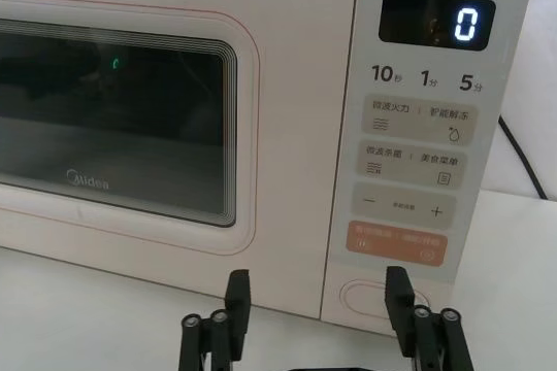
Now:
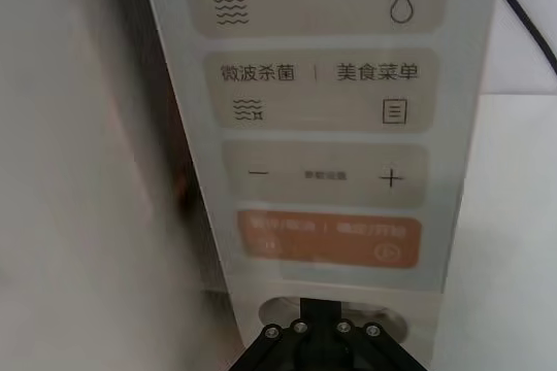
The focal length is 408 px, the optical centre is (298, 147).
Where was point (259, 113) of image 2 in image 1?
[379, 170]
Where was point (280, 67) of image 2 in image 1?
[395, 151]
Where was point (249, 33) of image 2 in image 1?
[385, 134]
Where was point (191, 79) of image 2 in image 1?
[350, 150]
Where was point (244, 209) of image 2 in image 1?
[354, 220]
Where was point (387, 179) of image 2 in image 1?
[434, 212]
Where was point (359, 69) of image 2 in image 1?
[431, 157]
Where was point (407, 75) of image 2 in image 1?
[452, 163]
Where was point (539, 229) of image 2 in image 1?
[512, 283]
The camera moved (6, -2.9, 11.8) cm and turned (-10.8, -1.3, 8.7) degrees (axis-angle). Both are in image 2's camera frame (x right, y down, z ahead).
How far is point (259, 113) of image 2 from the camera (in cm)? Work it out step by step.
In image 1: (379, 170)
Lens distortion: small
With the camera's turn undone = (379, 170) rotated by (10.8, 1.3, -8.7) degrees = (386, 79)
Shift in x = 386 − 259 = 127 px
Pixels from centre = 386 − 298 = 88 px
Depth = (focal length × move right − pixels from centre × move ahead) ÷ shift = (408 × 6 − 88 × 11.8) ÷ 127 = (2448 − 1038.4) ÷ 127 = 1409.6 ÷ 127 = 11.1 cm
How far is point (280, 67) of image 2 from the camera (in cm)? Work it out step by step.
In image 1: (395, 151)
Lens distortion: small
With the camera's turn undone = (395, 151) rotated by (10.8, 1.3, -8.7) degrees = (400, 57)
Shift in x = 400 − 280 = 120 px
Pixels from centre = 400 − 298 = 102 px
Depth = (focal length × move right − pixels from centre × move ahead) ÷ shift = (408 × 6 − 102 × 11.8) ÷ 120 = (2448 − 1203.6) ÷ 120 = 1244.4 ÷ 120 = 10.4 cm
